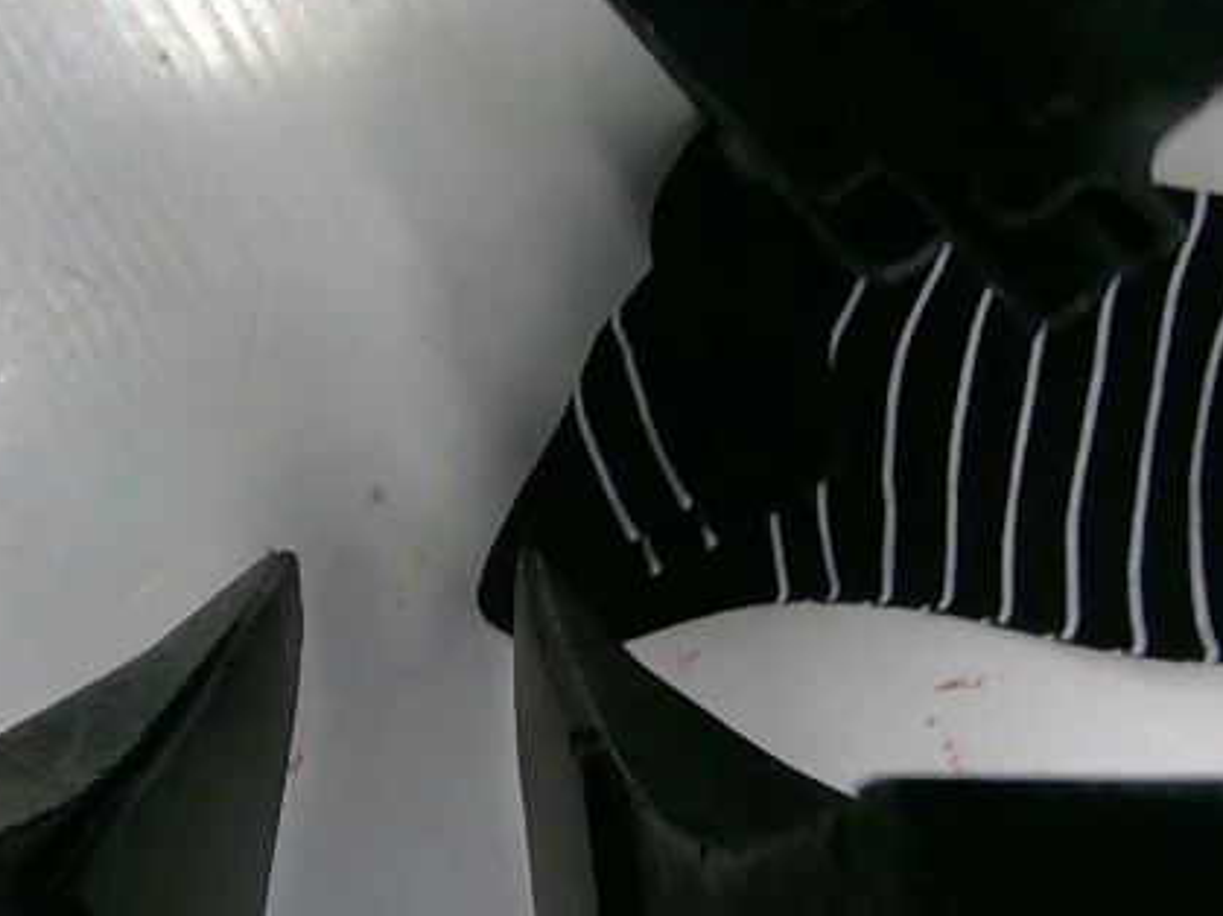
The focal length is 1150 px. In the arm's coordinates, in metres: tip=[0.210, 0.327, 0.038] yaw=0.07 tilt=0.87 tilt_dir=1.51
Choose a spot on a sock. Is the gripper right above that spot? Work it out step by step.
Sock: pixel (1125, 479)
Where the gripper would land: (382, 562)
Error right in the image ≈ 0.127 m
Error up in the image ≈ 0.012 m
Image right, in the arm's axes = (cos(yaw), sin(yaw)) = (cos(0.07), sin(0.07)) = (0.998, 0.070)
Image up, in the arm's axes = (-sin(yaw), cos(yaw)) = (-0.070, 0.998)
Move = error right × image right + error up × image up = 0.127 × (0.998, 0.070) + 0.012 × (-0.070, 0.998) = (0.126, 0.021) m
Goal = tip + move = (0.210, 0.327) + (0.126, 0.021) = (0.336, 0.348) m
Distance to move = √(0.126² + 0.021²) = 0.128 m
Lined up (within 0.02 m)? 0.128 ≥ 0.02, so no
